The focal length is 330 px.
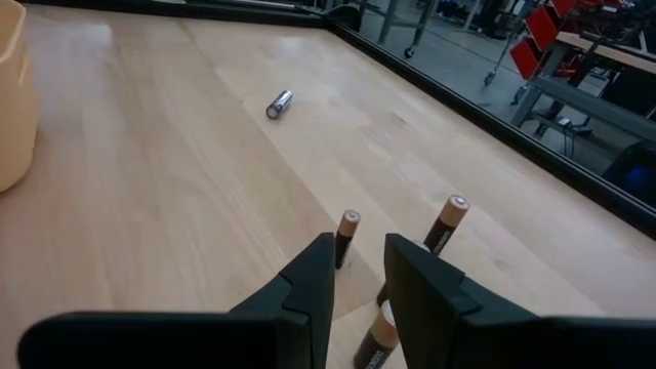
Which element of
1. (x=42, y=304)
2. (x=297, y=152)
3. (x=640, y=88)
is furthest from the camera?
(x=640, y=88)

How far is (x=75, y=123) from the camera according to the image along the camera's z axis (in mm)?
257

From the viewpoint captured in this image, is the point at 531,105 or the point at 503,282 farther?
the point at 531,105

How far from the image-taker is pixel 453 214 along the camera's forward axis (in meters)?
0.207

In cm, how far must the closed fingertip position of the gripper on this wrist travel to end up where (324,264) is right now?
3.0

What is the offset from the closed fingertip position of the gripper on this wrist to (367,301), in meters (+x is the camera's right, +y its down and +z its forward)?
(0.010, 0.047, 0.082)

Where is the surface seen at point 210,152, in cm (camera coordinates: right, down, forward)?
(-9.6, -2.8, 26.7)

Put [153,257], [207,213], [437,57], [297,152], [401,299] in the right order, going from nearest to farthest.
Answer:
1. [401,299]
2. [153,257]
3. [207,213]
4. [297,152]
5. [437,57]

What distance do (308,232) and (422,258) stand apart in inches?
5.67

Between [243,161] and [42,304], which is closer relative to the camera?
[42,304]

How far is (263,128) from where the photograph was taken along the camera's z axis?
1.031ft

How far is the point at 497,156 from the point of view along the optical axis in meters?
0.385

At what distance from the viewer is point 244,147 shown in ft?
0.933

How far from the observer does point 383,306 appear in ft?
0.454

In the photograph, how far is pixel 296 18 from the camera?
613 mm

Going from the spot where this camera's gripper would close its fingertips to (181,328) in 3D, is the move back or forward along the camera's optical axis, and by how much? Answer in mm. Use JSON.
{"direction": "back", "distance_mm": 73}

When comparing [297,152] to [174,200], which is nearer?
[174,200]

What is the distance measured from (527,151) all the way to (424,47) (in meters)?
3.972

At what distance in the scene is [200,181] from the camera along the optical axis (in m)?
0.238

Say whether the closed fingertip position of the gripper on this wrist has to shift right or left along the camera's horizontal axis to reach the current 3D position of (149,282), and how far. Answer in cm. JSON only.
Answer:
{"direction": "left", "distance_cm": 10.4}

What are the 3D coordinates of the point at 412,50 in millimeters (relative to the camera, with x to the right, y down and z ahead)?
(831, -1394, 3387)

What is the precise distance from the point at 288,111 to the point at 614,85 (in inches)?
107.29

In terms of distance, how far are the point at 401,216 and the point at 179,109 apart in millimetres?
222

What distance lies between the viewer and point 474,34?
4193mm

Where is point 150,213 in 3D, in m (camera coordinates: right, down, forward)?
(-0.112, 0.016, 0.206)

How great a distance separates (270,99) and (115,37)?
217mm

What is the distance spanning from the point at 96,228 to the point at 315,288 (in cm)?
17.7
